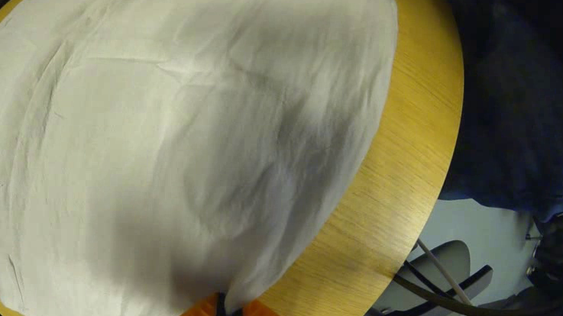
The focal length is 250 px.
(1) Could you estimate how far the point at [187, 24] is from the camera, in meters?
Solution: about 0.111 meters
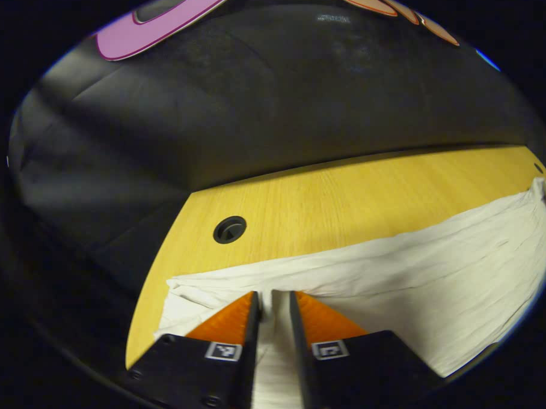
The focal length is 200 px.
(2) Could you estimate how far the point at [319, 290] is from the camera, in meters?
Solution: about 0.124 meters
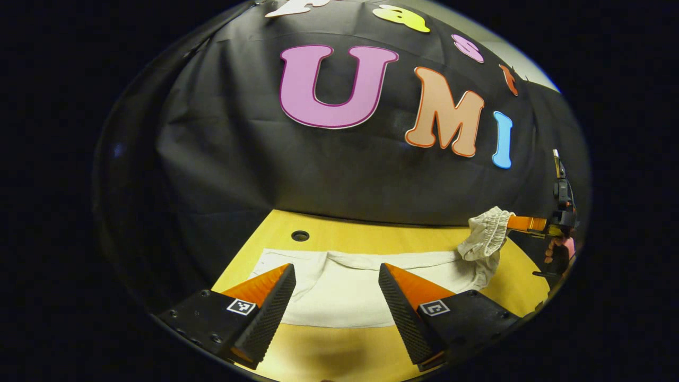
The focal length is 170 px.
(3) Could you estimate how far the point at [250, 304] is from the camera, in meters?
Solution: about 0.065 meters
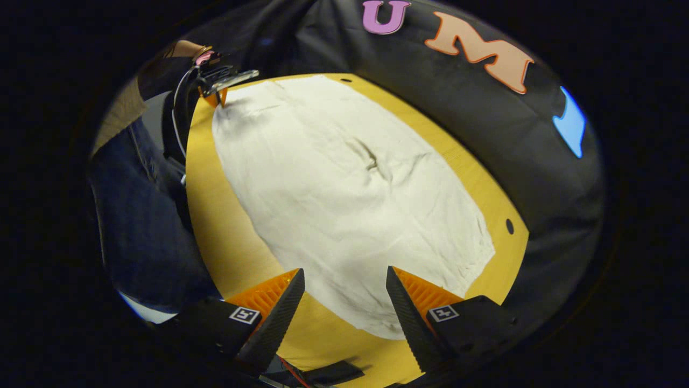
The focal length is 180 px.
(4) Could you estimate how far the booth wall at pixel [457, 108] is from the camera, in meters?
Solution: about 0.409 meters
